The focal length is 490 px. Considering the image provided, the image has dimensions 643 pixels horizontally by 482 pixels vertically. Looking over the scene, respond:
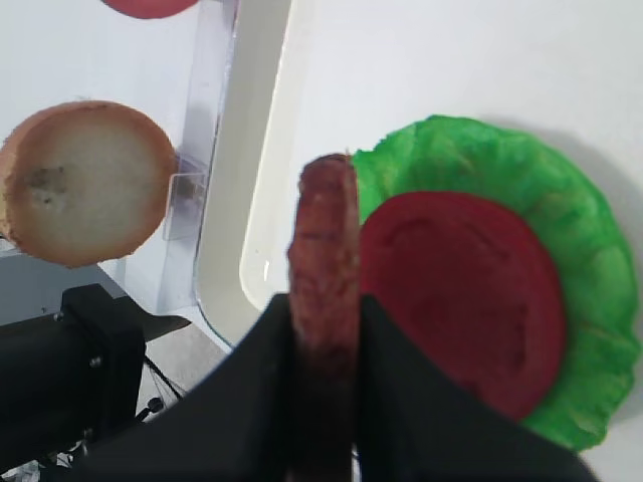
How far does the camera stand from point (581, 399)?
5.70 inches

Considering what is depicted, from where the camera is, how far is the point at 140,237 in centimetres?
29.4

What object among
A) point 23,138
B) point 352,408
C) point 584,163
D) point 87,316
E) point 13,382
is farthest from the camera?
point 87,316

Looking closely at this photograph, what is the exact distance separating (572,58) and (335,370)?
5.11 inches

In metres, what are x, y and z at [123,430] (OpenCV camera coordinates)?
(-0.169, 0.172, 0.414)

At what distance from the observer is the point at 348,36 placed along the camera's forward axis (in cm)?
21.6

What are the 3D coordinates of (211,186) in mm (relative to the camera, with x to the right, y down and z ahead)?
(-58, -20, 251)

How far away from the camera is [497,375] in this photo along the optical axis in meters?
0.151

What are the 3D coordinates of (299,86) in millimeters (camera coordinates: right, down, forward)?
(-12, -67, 238)

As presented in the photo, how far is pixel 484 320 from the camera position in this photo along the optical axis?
0.500ft

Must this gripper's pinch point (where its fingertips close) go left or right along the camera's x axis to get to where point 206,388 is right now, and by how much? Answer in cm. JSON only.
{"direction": "left", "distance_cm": 1.8}

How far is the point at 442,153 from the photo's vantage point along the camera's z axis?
166 millimetres

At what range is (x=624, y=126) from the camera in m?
0.152

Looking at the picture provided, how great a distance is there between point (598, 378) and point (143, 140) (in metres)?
0.240

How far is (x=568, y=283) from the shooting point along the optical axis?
0.471 feet

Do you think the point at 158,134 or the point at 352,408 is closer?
the point at 352,408

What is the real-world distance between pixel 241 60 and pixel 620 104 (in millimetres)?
158

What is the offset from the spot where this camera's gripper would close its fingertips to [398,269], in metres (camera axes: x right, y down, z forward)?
(0.026, -0.010, 0.049)

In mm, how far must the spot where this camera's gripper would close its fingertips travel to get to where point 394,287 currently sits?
56

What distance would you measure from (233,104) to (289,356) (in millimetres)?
170

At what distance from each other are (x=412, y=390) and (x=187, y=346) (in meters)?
1.781

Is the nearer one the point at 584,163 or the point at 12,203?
the point at 584,163

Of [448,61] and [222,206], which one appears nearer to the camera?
[448,61]

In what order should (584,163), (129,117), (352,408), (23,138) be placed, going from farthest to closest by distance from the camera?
(129,117)
(23,138)
(584,163)
(352,408)

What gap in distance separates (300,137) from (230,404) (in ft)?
0.602

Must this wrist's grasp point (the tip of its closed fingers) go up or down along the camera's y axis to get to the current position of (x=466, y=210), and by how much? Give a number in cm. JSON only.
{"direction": "up", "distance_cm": 3.0}

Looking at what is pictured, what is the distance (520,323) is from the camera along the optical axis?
0.145 m
